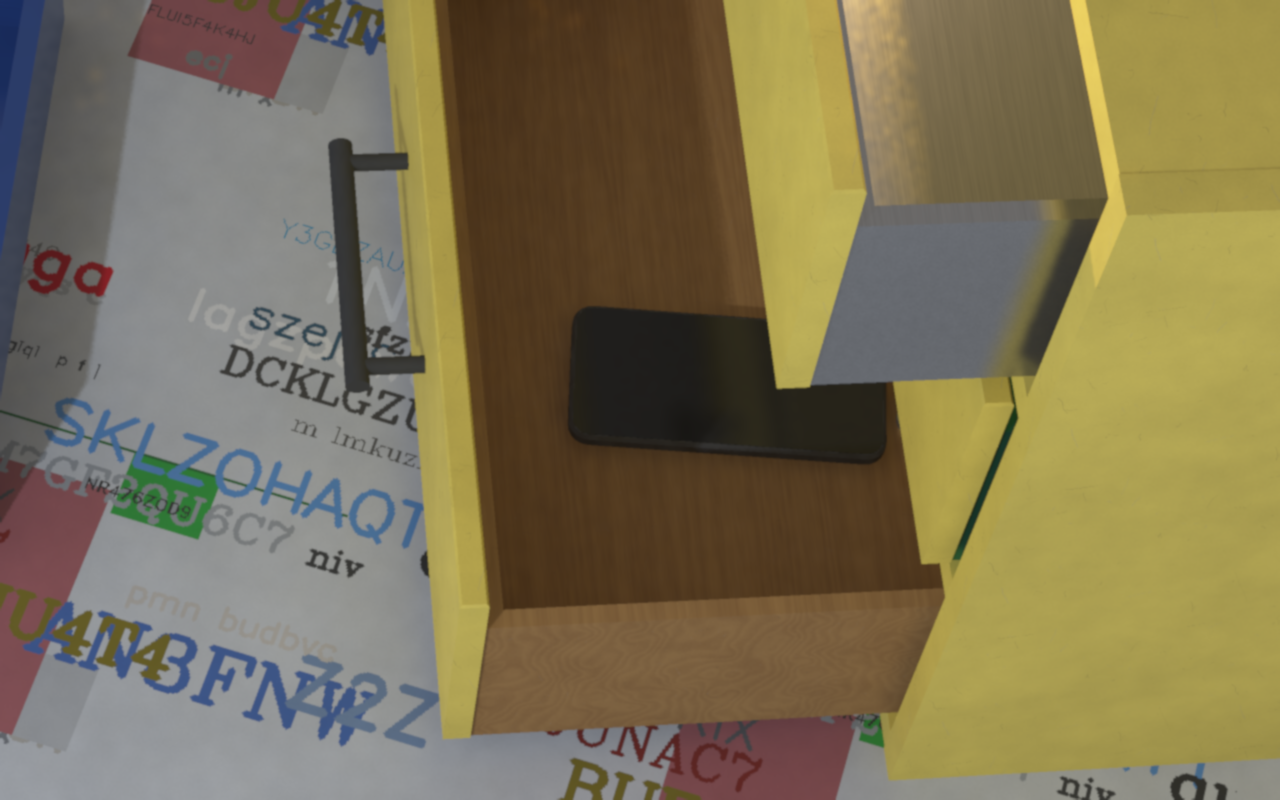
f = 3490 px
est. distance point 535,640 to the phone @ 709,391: 0.7 feet.
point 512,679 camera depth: 4.8 feet.
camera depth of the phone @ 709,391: 5.3 feet.
